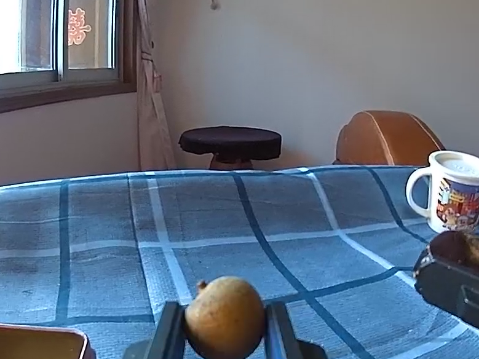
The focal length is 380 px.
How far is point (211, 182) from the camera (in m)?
0.445
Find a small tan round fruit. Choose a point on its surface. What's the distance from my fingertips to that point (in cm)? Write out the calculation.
Where the fingertips would meet: pixel (222, 316), depth ≈ 13.1 cm
Small tan round fruit: pixel (225, 314), depth ≈ 10.7 cm
Forward = object depth - fingertip depth = 10.7 - 13.1 = -2.4 cm
Right of the fingertips ≈ 0.1 cm
Down from the fingertips ≈ -0.7 cm
Total distance = sqrt(forward^2 + right^2 + down^2) = sqrt((-2.4)^2 + 0.1^2 + (-0.7)^2) = 2.5 cm
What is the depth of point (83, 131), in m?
1.799
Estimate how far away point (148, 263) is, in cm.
34.7
